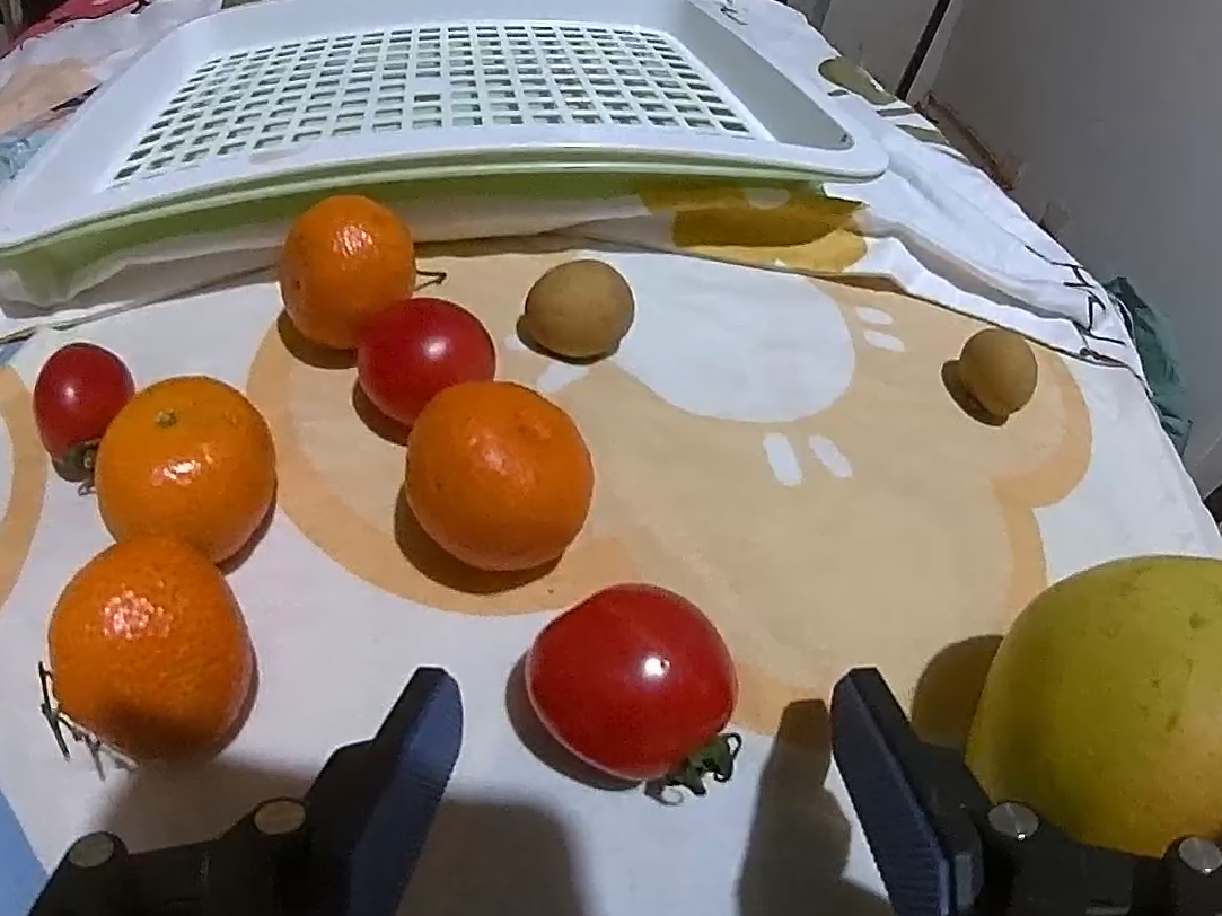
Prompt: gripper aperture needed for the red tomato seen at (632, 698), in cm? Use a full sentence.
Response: To fit around the red tomato seen at (632, 698), the fingers should spread 3.2cm.

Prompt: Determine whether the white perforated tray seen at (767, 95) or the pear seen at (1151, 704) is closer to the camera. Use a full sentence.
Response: Out of the white perforated tray seen at (767, 95) and the pear seen at (1151, 704), closest to the camera is the pear.

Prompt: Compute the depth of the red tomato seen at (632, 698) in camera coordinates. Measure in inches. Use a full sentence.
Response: Along the camera's viewing axis, the red tomato seen at (632, 698) is 4.1in out.

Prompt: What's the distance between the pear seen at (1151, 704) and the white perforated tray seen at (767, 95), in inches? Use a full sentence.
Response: The 3D distance between the pear seen at (1151, 704) and the white perforated tray seen at (767, 95) comes to 11.0in.

